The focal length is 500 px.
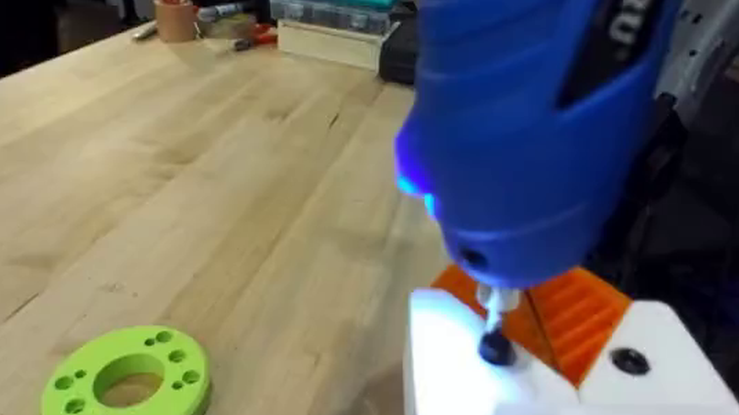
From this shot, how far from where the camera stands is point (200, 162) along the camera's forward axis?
0.517 metres

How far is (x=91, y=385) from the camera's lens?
0.287m

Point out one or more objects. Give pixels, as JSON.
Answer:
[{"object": "white holder", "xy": [557, 392]}]

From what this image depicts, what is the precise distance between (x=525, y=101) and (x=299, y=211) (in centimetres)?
39.8

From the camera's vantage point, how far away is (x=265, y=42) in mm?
815

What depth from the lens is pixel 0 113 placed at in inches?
21.68

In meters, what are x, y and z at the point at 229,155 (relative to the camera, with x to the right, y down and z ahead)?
(-0.146, -0.054, 0.533)

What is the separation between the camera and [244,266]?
0.400 m

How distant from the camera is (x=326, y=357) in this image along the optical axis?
0.336 m

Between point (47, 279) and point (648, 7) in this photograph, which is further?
point (47, 279)

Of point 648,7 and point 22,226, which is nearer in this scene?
point 648,7

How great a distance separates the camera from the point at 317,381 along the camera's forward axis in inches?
12.66

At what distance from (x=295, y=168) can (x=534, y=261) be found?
0.447m

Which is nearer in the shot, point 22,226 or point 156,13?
point 22,226

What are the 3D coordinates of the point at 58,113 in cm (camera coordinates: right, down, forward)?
(-34.0, -10.2, 56.6)

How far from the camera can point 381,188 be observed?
50.8 cm

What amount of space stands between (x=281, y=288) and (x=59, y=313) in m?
0.149

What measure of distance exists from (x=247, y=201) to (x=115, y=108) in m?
0.242
